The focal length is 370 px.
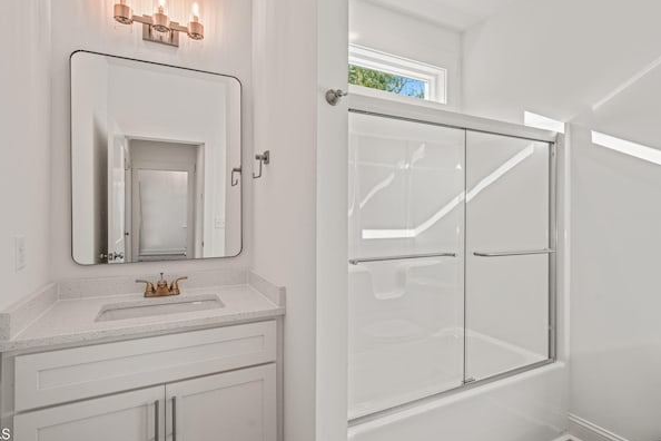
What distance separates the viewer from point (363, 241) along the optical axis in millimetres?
2107

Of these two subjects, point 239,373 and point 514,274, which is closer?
point 239,373

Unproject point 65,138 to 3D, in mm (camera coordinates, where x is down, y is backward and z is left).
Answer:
(-383, -1730, 1240)

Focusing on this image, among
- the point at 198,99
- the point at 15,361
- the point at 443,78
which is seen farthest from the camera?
the point at 443,78

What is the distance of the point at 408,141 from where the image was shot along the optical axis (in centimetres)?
217

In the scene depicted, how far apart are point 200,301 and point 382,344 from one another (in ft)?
3.32

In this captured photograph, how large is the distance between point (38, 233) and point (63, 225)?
0.20m

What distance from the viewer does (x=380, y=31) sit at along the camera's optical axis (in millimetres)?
2569

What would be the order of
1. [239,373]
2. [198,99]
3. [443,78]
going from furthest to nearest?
1. [443,78]
2. [198,99]
3. [239,373]

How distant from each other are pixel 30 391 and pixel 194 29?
5.69 feet

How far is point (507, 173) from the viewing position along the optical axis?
225 centimetres

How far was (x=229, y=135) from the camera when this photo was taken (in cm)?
205

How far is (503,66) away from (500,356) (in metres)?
1.88

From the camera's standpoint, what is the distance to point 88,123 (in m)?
1.75

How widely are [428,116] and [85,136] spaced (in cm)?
165

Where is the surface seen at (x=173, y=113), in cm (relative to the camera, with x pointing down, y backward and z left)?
(-56, -192, 81)

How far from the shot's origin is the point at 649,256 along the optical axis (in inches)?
69.2

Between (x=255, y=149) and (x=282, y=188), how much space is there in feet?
1.77

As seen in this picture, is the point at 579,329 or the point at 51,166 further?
the point at 579,329

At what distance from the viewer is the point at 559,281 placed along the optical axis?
212 centimetres

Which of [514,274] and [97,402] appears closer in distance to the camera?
[97,402]

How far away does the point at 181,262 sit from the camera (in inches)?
78.0

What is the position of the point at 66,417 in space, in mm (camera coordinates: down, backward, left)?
(680, -1289, 915)
